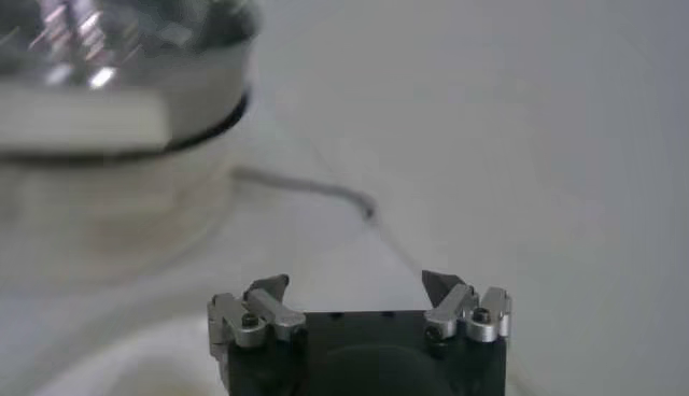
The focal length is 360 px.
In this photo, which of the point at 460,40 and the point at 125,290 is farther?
the point at 460,40

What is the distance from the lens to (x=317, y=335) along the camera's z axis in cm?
15.2

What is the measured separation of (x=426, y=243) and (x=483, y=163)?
11.9 cm

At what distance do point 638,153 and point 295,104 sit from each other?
0.441 metres

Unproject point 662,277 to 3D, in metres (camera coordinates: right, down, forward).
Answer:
(0.293, 0.067, 0.326)

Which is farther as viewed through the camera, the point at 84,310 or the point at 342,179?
the point at 342,179

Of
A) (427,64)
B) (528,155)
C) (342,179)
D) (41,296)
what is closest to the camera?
(41,296)

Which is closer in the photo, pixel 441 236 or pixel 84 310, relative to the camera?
pixel 84 310

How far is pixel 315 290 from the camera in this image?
0.414 metres

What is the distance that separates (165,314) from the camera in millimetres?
337

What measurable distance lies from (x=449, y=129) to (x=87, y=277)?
0.408 meters

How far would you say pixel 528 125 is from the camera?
372mm

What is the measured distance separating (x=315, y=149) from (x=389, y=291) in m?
0.245

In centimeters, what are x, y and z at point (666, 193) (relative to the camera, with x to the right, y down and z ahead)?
(28.9, -1.0, 31.7)

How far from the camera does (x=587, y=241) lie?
35.5cm

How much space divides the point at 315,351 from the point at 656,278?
1.166ft

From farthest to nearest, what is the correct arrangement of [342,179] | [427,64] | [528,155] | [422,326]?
1. [342,179]
2. [427,64]
3. [528,155]
4. [422,326]

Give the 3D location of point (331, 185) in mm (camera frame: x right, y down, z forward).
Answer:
(-25, -29, 549)

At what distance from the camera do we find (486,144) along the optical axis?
1.307 feet

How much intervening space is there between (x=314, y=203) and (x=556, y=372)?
1.177 ft

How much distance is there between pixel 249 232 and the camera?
0.449 metres

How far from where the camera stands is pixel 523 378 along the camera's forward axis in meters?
0.369

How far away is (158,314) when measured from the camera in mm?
335
